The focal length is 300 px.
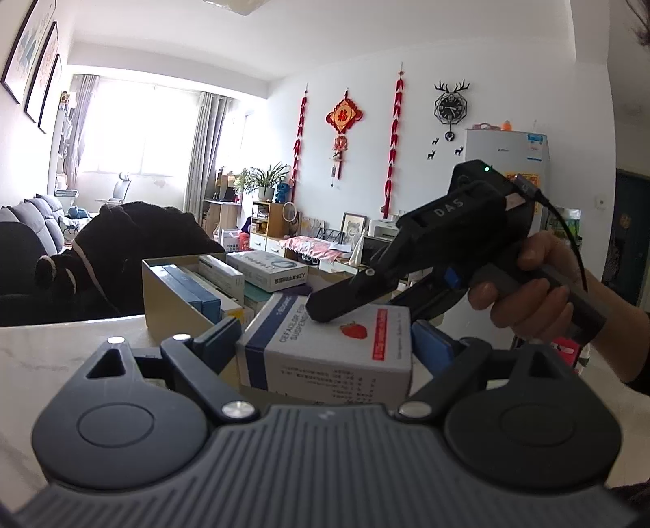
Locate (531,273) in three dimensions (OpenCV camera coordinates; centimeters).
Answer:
(14.6, 1.6, 17.9)

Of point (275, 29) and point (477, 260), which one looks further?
point (275, 29)

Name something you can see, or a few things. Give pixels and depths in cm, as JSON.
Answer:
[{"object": "dark coat", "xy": [134, 251], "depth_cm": 84.4}]

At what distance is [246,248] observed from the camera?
388.7 cm

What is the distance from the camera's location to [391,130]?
257.1cm

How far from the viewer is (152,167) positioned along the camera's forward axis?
4024 mm

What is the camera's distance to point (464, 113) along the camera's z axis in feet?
6.73

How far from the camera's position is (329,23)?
2227 mm

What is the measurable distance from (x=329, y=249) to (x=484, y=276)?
271.0 cm

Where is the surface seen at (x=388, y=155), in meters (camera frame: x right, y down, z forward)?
(0.561, -0.863, 2.628)

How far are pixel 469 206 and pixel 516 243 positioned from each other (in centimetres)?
6.8

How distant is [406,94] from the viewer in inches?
95.54

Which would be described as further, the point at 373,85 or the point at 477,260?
the point at 373,85

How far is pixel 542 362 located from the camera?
0.250ft

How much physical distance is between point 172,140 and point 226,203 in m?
1.40

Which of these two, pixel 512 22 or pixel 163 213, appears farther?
pixel 512 22

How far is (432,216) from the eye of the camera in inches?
6.42

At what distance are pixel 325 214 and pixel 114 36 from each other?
3.37 metres
